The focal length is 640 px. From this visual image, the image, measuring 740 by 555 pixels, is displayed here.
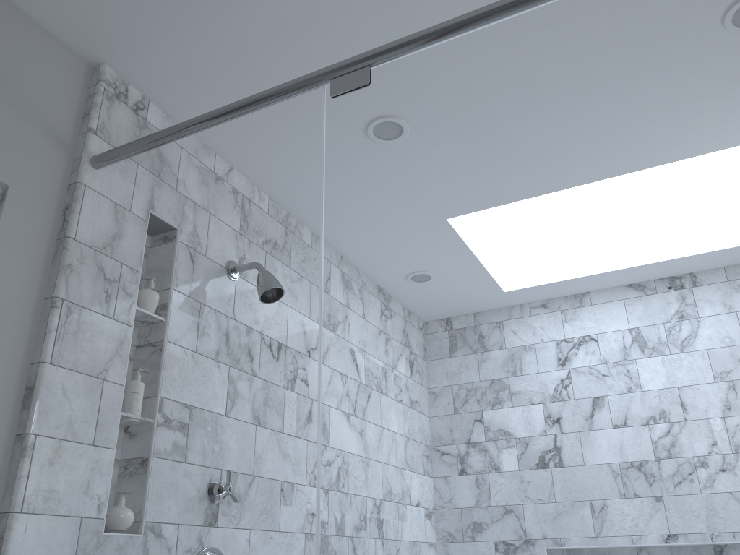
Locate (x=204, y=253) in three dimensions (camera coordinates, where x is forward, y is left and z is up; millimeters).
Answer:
(5434, 1406, 205)

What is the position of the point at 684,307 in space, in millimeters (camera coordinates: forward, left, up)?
(5462, -2682, -256)

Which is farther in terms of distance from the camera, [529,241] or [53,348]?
[529,241]

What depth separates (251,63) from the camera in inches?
72.8

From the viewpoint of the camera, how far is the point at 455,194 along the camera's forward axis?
5656 millimetres

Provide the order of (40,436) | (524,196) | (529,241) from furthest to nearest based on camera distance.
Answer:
(529,241) > (524,196) > (40,436)

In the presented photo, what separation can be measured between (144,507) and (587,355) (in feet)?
12.3

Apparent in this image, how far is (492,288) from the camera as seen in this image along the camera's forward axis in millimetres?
6027

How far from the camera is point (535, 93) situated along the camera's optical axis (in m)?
5.31

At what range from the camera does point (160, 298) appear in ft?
16.9

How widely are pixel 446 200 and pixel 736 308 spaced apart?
2.55 m

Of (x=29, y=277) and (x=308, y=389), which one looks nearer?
(x=29, y=277)

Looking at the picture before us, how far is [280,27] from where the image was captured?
1725 mm

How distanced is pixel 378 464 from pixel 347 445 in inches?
12.1

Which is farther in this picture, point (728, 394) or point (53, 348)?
point (728, 394)

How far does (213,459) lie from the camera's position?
14.5ft

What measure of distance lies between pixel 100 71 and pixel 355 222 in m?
4.13

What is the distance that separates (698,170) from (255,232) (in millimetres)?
4006

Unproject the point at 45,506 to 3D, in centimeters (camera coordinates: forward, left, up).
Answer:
(402, 203, -144)

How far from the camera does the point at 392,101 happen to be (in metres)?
5.61

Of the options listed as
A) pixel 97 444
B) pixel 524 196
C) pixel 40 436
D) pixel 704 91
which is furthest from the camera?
pixel 524 196

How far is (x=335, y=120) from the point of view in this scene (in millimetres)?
5732

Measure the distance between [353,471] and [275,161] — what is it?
111 inches
